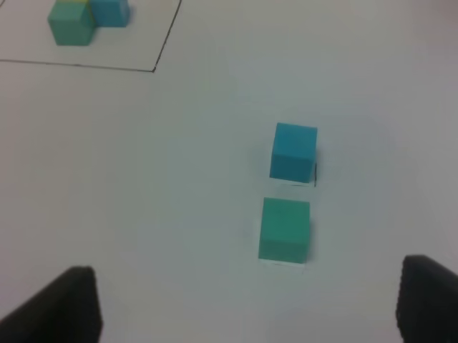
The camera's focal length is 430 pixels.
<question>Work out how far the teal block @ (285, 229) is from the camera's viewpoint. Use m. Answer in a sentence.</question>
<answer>In camera coordinates, the teal block @ (285, 229) has a depth of 0.361 metres.</answer>
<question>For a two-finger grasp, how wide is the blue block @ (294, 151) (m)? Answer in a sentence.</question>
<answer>The blue block @ (294, 151) is roughly 0.040 metres across.</answer>
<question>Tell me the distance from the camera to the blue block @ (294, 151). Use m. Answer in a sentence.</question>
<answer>From the lens, the blue block @ (294, 151) is about 0.412 metres away.</answer>
